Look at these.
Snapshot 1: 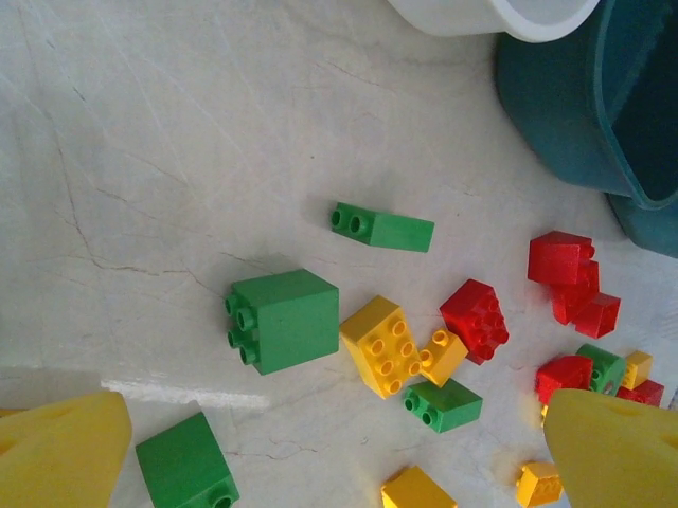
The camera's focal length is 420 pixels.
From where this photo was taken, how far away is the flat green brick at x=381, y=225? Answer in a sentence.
The camera sees the flat green brick at x=381, y=225 at a depth of 18.6 cm.

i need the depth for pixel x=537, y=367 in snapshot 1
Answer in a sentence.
The z-distance from the camera to pixel x=537, y=367 in snapshot 1 is 36.2 cm.

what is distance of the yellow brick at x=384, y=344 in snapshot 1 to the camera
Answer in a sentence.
The yellow brick at x=384, y=344 in snapshot 1 appears at a camera distance of 22.2 cm.

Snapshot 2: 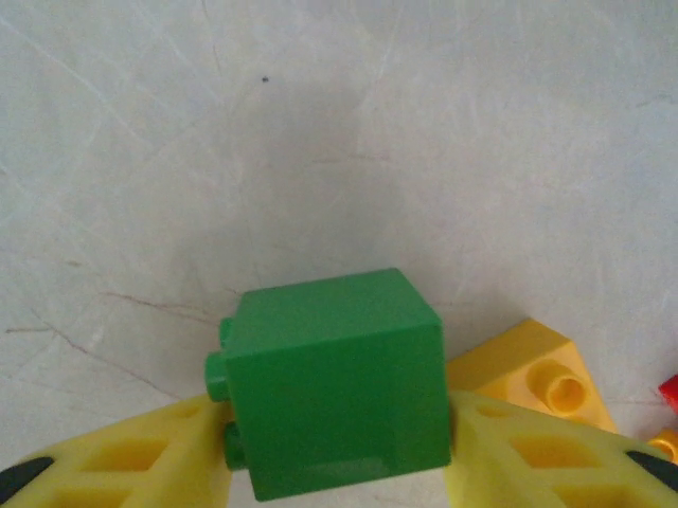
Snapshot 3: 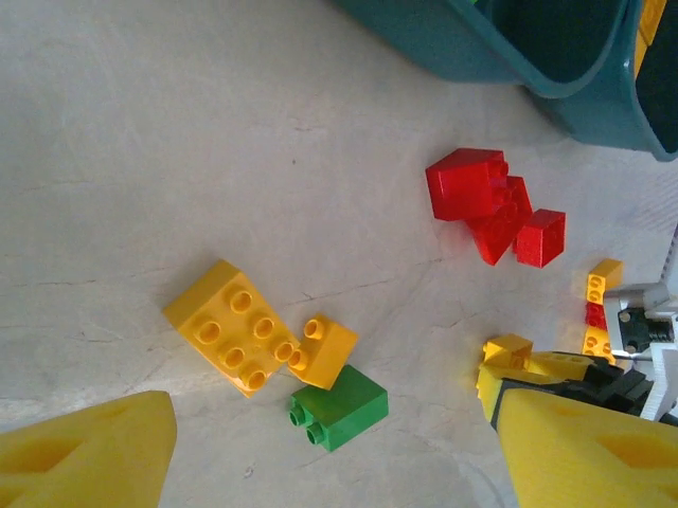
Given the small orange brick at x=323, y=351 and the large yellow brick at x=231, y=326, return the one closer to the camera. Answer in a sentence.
In the comparison between the small orange brick at x=323, y=351 and the large yellow brick at x=231, y=326, the closer to the camera is the large yellow brick.

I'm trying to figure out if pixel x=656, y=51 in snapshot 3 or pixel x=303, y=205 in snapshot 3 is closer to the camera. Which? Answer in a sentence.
Between pixel x=656, y=51 in snapshot 3 and pixel x=303, y=205 in snapshot 3, the lens is nearest to pixel x=303, y=205 in snapshot 3.

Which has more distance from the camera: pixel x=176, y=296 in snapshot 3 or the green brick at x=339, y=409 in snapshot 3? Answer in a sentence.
For the green brick at x=339, y=409 in snapshot 3 versus pixel x=176, y=296 in snapshot 3, the deeper object is the green brick at x=339, y=409 in snapshot 3.

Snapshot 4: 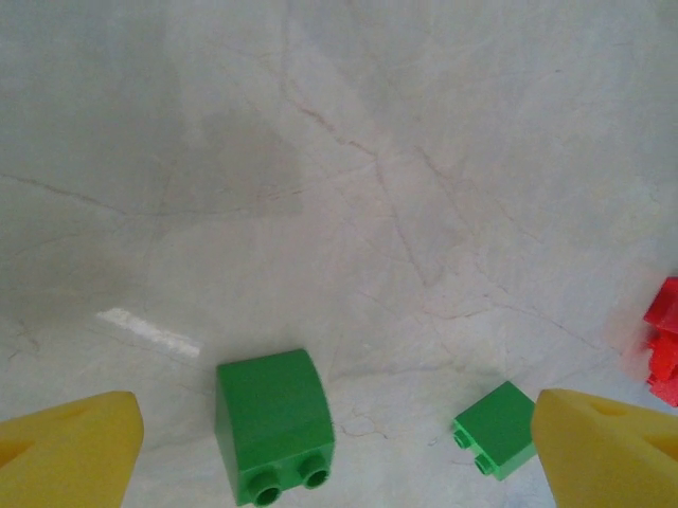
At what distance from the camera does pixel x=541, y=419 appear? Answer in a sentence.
Pixel x=541, y=419 is at a depth of 9.0 cm.

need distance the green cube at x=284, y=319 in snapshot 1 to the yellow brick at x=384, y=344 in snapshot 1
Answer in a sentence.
distance from the green cube at x=284, y=319 in snapshot 1 to the yellow brick at x=384, y=344 in snapshot 1 is roughly 7.3 cm

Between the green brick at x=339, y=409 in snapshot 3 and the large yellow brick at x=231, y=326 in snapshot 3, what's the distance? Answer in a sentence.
From the green brick at x=339, y=409 in snapshot 3 to the large yellow brick at x=231, y=326 in snapshot 3 it is 7.4 cm.

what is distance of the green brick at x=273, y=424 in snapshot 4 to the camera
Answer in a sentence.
Judging by eye, the green brick at x=273, y=424 in snapshot 4 is 12.5 cm from the camera.

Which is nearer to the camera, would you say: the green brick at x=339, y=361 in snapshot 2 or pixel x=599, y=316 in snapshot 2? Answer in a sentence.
Comparing how far the green brick at x=339, y=361 in snapshot 2 and pixel x=599, y=316 in snapshot 2 are from the camera, the nearer is the green brick at x=339, y=361 in snapshot 2.

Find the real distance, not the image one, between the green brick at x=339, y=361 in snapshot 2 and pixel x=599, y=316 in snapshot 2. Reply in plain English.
Straight-line distance, the green brick at x=339, y=361 in snapshot 2 to pixel x=599, y=316 in snapshot 2: 8.0 cm.

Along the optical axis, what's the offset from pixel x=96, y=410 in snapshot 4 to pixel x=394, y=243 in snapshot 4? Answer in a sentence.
Measured from the camera, pixel x=394, y=243 in snapshot 4 sits behind pixel x=96, y=410 in snapshot 4 by 6.5 cm.

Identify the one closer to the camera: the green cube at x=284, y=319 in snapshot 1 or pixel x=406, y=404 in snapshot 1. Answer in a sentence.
Comparing the green cube at x=284, y=319 in snapshot 1 with pixel x=406, y=404 in snapshot 1, the nearer to the camera is the green cube at x=284, y=319 in snapshot 1.

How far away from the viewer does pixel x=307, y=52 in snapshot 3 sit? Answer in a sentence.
The scene depth at pixel x=307, y=52 in snapshot 3 is 17.3 cm.

